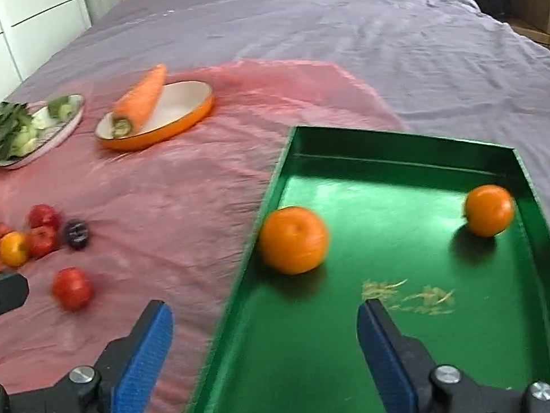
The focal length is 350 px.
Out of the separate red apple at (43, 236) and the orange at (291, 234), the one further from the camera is the separate red apple.
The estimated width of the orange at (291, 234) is 4.5 centimetres.
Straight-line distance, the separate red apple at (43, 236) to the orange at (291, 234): 24.4 centimetres.
